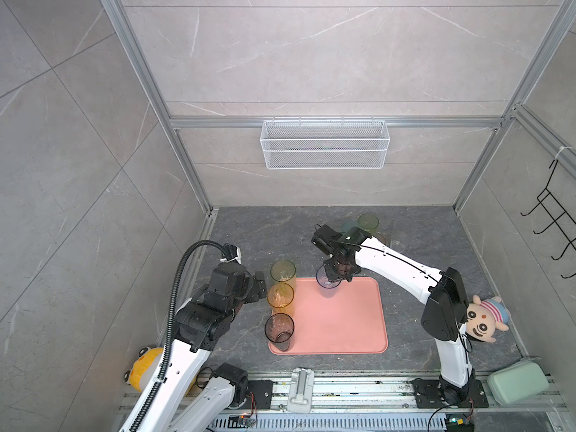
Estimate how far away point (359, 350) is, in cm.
82.9
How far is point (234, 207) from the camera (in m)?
1.236
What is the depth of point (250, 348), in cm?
83.5
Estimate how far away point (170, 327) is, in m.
0.441
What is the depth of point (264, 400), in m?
0.736
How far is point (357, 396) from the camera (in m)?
0.761
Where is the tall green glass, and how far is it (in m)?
(280, 268), 0.863 m
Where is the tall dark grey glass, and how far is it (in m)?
(278, 331), 0.837 m
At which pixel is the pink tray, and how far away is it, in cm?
(305, 322), 93.9 cm
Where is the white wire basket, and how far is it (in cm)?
(292, 149), 95.7 cm
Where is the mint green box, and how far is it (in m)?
(502, 388), 0.724 m
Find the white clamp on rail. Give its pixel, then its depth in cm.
(299, 400), 71.8 cm
